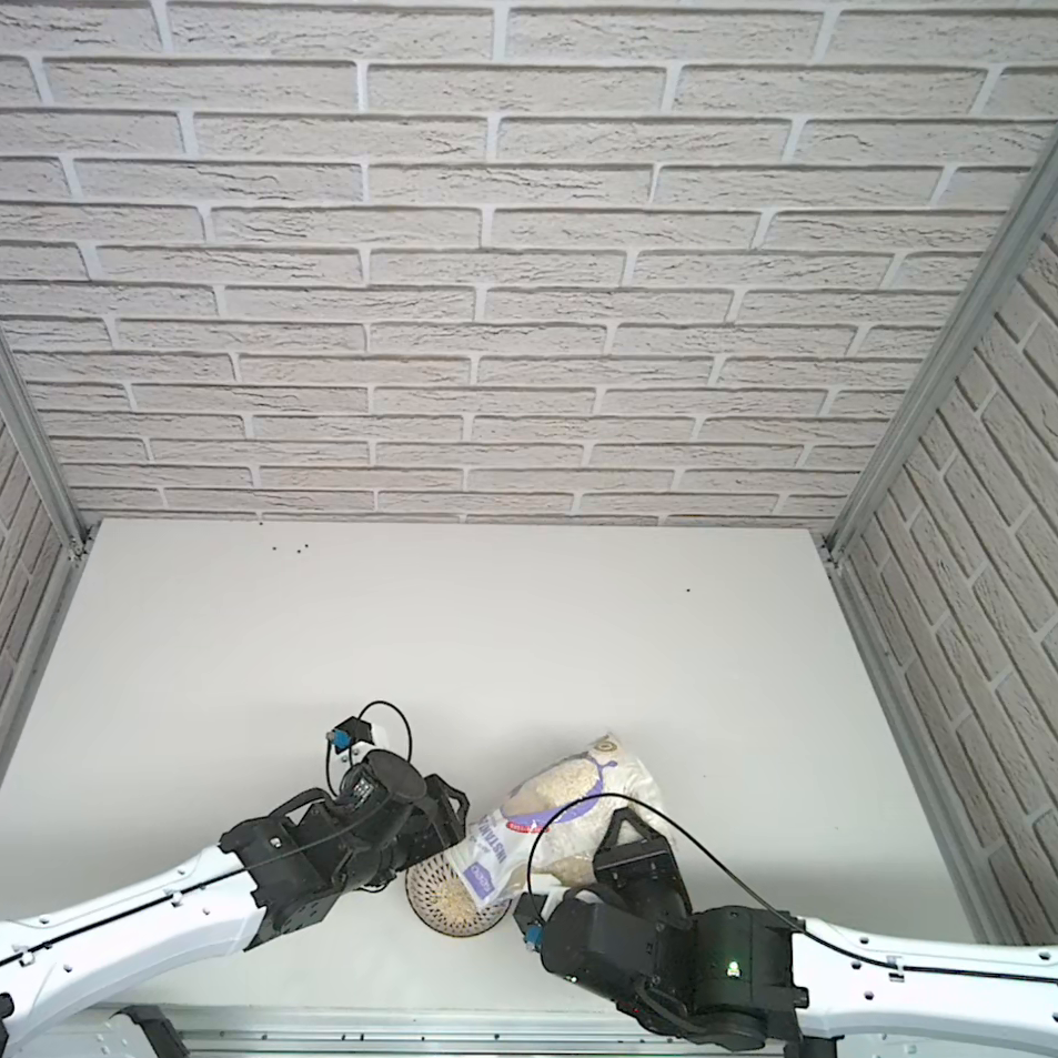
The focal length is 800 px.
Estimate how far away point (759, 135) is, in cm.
83.2
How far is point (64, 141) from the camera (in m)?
0.83
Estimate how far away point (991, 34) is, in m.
0.76
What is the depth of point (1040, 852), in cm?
86.7
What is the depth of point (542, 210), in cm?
88.7
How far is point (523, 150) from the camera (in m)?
0.84
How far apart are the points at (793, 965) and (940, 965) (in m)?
0.08
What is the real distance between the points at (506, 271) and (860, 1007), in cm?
80.0
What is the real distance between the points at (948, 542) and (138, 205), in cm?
105.3
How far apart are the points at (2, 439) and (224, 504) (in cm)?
31.0
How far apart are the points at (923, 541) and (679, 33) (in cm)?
69.6
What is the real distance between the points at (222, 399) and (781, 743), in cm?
85.8
